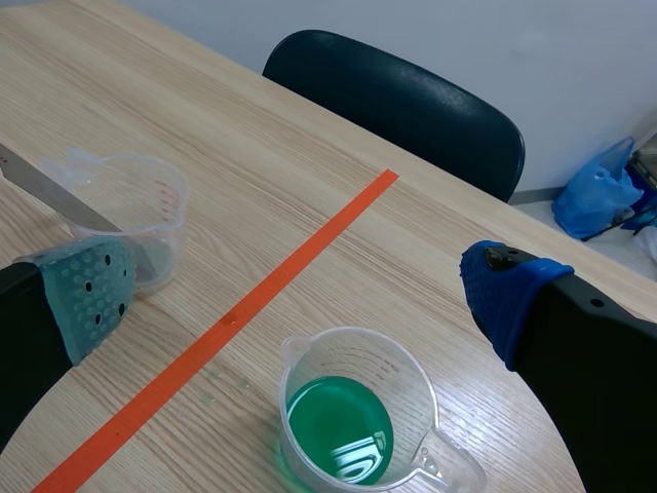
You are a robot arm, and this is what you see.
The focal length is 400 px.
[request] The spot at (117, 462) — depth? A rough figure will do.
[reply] Somewhere near 0.26 m.
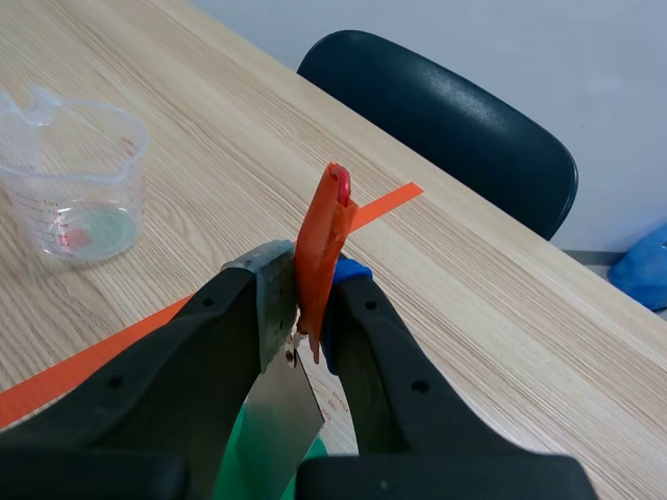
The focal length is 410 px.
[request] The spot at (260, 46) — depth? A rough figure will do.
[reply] Somewhere near 0.85 m.
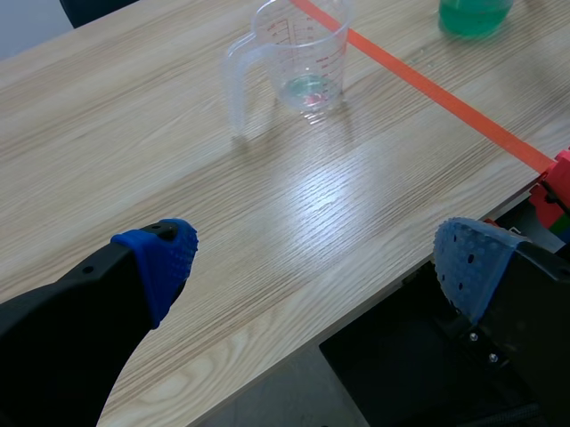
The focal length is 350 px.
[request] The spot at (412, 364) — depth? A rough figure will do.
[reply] Somewhere near 0.45 m.
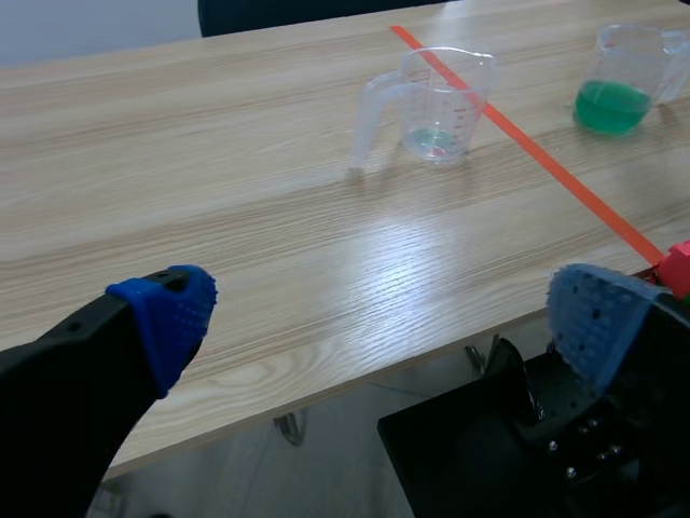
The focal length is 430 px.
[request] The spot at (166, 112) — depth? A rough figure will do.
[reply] Somewhere near 0.50 m.
